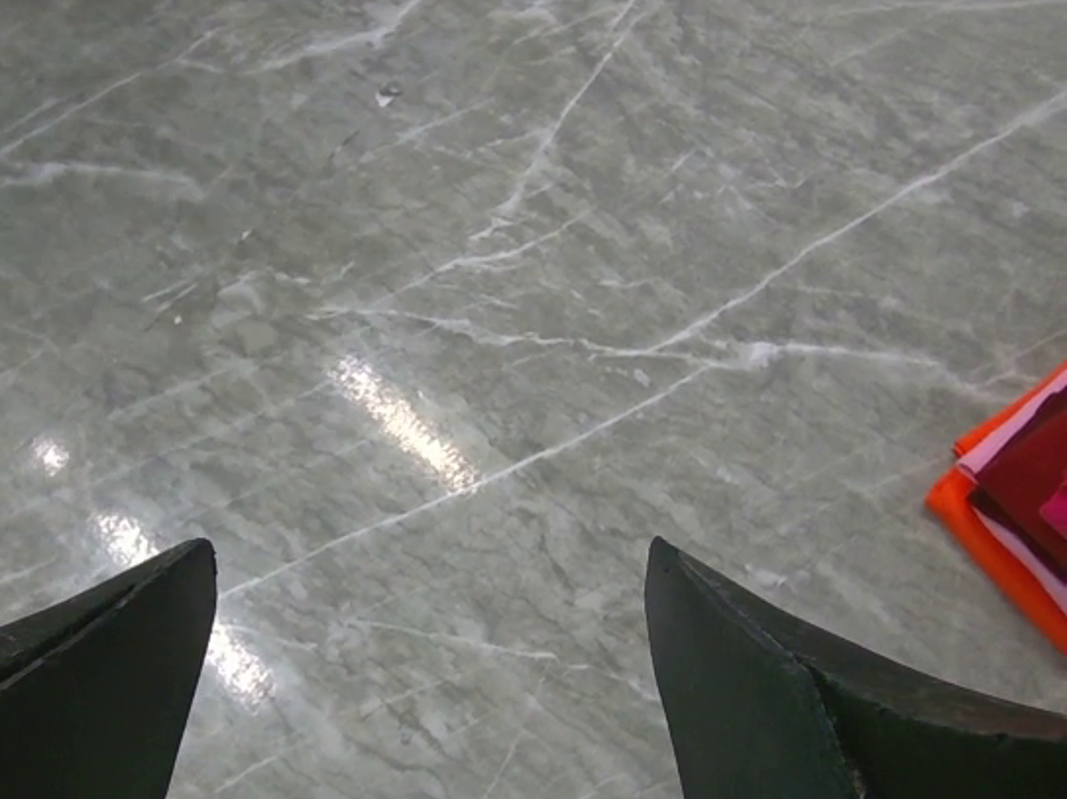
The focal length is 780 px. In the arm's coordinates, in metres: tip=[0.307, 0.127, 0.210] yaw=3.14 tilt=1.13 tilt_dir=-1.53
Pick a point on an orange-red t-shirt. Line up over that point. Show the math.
Orange-red t-shirt: at (989, 529)
Spot straight below the gripper: (486, 618)
Error right in the image ≈ 0.207 m
Error up in the image ≈ 0.033 m
Image right, in the arm's axes = (cos(yaw), sin(yaw)) = (cos(3.14), sin(3.14)) = (-1.000, 0.002)
Image up, in the arm's axes = (-sin(yaw), cos(yaw)) = (-0.002, -1.000)
Move = error right · image right + error up · image up = 0.207 · (-1.000, 0.002) + 0.033 · (-0.002, -1.000) = (-0.207, -0.033) m
Target = tip + move = (0.307, 0.127) + (-0.207, -0.033) = (0.100, 0.094) m
Length of the move = √((-0.207)² + (-0.033)²) = 0.210 m
Lined up to begin with (within 0.02 m)? 0.210 ≥ 0.02, so no
